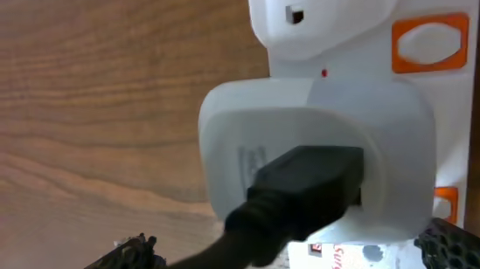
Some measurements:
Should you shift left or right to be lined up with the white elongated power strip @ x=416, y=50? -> right
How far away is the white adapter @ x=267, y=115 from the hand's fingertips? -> 4.9 cm
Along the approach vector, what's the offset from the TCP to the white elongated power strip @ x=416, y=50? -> 1.7 cm
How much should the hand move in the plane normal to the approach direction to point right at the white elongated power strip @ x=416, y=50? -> 4.2 cm right; 6.3 cm up
